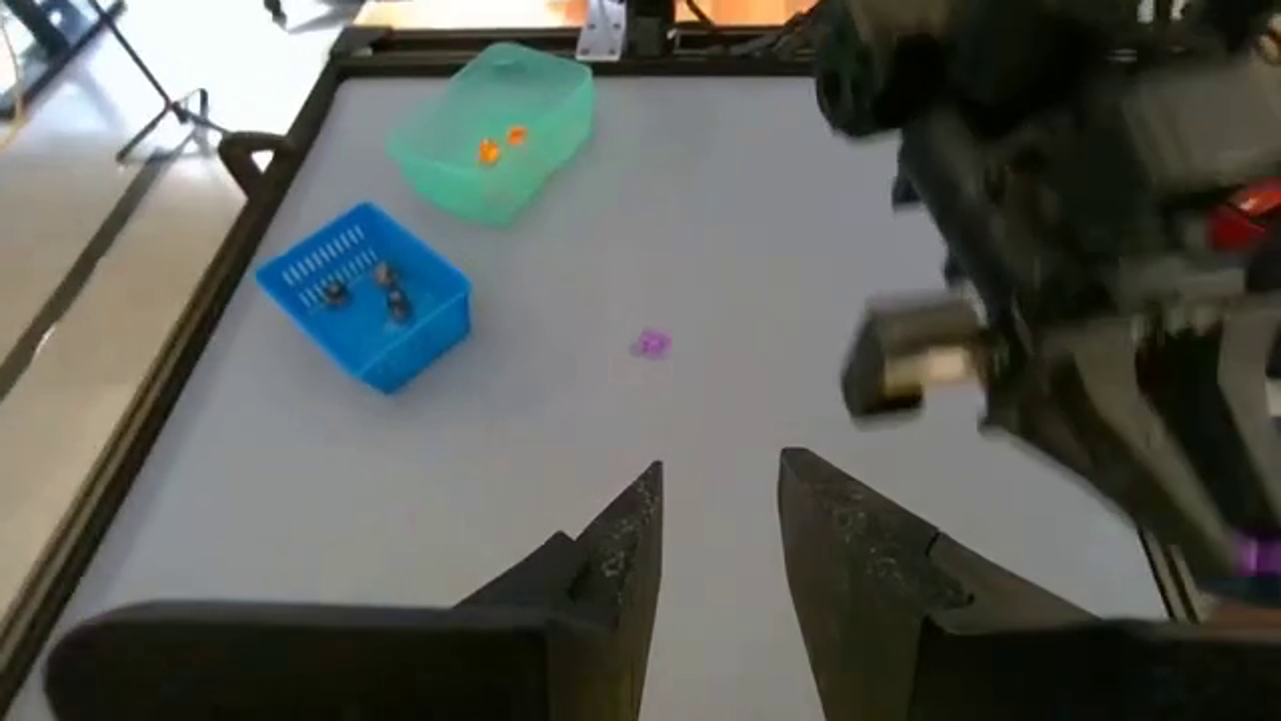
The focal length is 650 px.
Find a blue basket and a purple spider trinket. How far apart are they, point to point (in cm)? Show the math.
Blue basket: pixel (345, 257), depth ~ 56.3 cm
Purple spider trinket: pixel (651, 347), depth ~ 52.7 cm
Difference across the image ~ 27.8 cm
Depth difference = 56.3 - 52.7 = 3.6 cm
Straight-line distance = sqrt(difference across the image**2 + depth difference**2) = sqrt(27.8**2 + 3.6**2) = 28.0 cm
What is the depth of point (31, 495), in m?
1.417
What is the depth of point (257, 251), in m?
0.610
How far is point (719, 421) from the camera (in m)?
0.488
